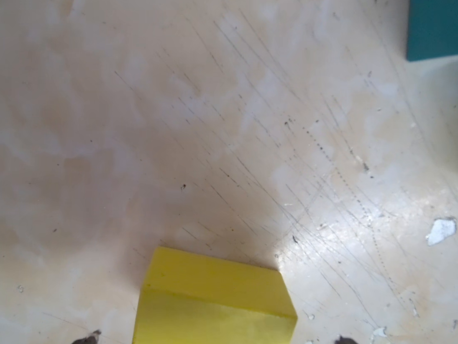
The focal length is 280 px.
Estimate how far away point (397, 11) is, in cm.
9.8
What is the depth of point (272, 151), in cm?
11.3
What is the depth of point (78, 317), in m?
0.14
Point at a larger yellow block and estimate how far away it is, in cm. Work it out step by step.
Pixel: (216, 311)
Edge pixels: (139, 297), (293, 329)
Span in pixels = √((293 − 139)² + (329 − 297)²) = 157 px
Physical span ≈ 5.8 cm
Distance from the camera = focal length × physical span ÷ span in pixels = 280 × 5.8 ÷ 157 = 10.3 cm
